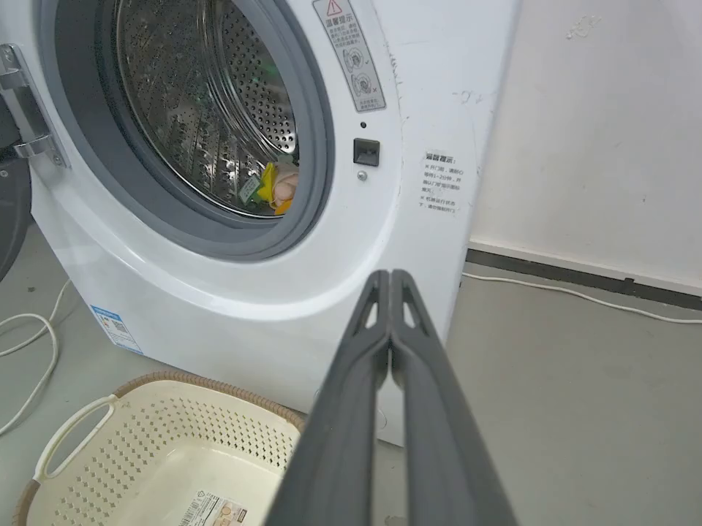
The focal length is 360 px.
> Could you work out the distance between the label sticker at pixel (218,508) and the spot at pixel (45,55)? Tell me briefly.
About 58.9 cm, straight-line.
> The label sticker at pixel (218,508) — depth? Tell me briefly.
Approximately 51.2 cm.
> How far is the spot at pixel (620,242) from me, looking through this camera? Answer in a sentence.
It's about 73.5 cm away.
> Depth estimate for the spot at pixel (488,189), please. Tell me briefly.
Depth: 79.5 cm.
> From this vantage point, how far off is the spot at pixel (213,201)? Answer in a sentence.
That's 53.6 cm.
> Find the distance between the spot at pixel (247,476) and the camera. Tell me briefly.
Approximately 54.0 cm.
